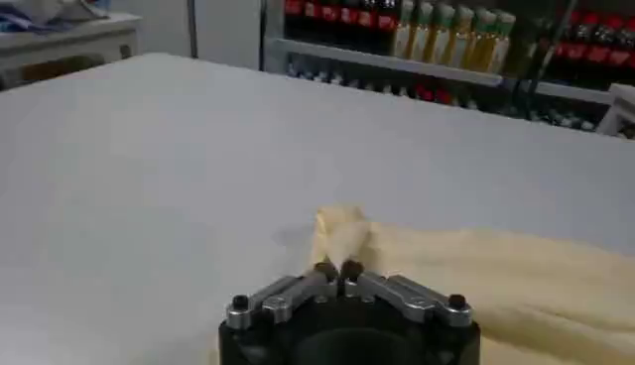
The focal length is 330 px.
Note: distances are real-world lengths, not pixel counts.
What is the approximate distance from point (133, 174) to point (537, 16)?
1309 mm

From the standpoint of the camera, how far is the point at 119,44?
0.95m

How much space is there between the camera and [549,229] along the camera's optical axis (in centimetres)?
31.1

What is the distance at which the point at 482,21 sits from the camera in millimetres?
1178

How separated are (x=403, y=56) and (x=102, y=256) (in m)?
1.27

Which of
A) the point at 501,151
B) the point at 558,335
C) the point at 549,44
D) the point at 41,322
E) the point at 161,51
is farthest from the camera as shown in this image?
the point at 161,51

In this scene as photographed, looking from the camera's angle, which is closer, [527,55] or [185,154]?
[185,154]

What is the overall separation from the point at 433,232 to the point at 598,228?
0.620 ft

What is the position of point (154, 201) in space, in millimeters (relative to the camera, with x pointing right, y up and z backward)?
(-136, -13, -270)

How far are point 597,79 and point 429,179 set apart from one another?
4.287ft

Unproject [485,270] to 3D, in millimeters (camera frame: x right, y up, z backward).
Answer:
(126, -63, -246)

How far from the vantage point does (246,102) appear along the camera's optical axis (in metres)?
0.49

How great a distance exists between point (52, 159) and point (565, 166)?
23.67 inches

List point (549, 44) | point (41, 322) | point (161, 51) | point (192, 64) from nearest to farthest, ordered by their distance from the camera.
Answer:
point (41, 322), point (192, 64), point (549, 44), point (161, 51)

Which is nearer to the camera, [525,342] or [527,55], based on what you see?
[525,342]

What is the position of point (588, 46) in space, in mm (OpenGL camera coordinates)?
(964, 501, -1159)

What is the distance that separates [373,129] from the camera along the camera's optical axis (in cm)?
46.2

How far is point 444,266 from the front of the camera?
246 millimetres

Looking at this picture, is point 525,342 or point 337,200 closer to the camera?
point 525,342

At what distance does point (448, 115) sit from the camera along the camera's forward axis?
549 mm

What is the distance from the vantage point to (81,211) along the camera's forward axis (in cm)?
24.8

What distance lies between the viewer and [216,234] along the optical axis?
0.25 metres

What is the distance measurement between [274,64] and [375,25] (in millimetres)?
442
